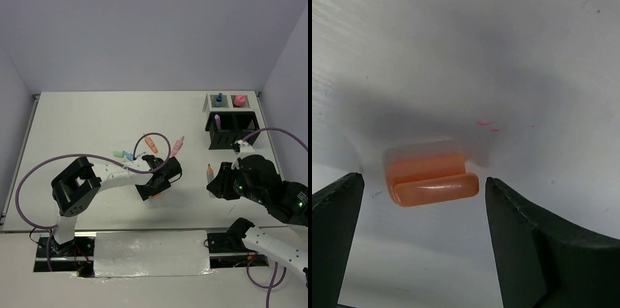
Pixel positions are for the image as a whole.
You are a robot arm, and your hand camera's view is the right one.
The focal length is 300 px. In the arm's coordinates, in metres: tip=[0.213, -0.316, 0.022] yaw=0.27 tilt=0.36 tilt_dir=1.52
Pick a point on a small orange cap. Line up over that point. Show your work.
Small orange cap: at (430, 179)
Where the gripper would land: (421, 182)
Error right in the image ≈ 0.004 m
Error up in the image ≈ 0.003 m
Image right, in the arm's axes = (cos(yaw), sin(yaw)) = (cos(0.27), sin(0.27)) = (0.964, 0.267)
Image up, in the arm's axes = (-sin(yaw), cos(yaw)) = (-0.267, 0.964)
Move = error right · image right + error up · image up = 0.004 · (0.964, 0.267) + 0.003 · (-0.267, 0.964) = (0.003, 0.004) m
Target = tip + move = (0.213, -0.316) + (0.003, 0.004) = (0.216, -0.312) m
Length of the move = √(0.003² + 0.004²) = 0.005 m
Lined up to begin with (within 0.02 m)? 0.005 < 0.02, so yes
